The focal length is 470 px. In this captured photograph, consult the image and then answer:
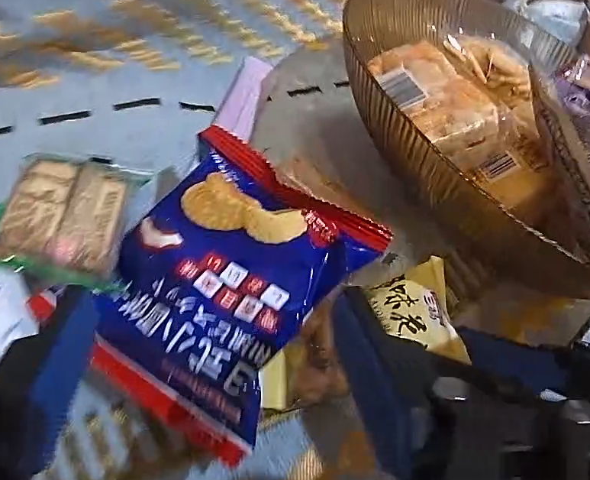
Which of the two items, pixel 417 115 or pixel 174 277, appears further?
pixel 417 115

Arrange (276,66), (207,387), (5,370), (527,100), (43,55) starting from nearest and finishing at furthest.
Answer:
(5,370), (207,387), (43,55), (527,100), (276,66)

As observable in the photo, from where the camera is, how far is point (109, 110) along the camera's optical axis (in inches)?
8.40

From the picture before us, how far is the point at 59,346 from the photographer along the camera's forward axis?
8.7 cm

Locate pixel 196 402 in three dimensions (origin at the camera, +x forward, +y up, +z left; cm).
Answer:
(14.3, -5.3, 3.0)

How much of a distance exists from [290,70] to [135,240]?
0.187m

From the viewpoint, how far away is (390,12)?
0.904 feet

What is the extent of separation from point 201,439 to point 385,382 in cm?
8.5

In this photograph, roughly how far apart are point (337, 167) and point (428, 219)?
0.060 meters

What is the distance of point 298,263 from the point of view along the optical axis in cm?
15.8

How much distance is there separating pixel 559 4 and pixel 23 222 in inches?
21.17

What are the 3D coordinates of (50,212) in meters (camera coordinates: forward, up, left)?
(0.151, 0.008, 0.087)

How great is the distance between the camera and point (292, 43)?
307mm

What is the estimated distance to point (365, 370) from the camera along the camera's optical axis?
0.314ft

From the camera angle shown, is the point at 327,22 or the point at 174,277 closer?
the point at 174,277

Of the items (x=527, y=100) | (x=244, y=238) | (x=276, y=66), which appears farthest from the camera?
(x=276, y=66)

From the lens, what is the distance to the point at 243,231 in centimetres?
16.1

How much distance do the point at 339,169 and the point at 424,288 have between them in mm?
94

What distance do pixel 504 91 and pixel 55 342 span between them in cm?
25.4

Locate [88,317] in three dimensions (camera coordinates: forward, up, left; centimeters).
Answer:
(10.6, -2.0, 5.0)

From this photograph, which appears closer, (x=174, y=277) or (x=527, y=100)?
(x=174, y=277)

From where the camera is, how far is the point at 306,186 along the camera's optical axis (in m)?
0.225

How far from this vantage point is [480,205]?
17.1 cm
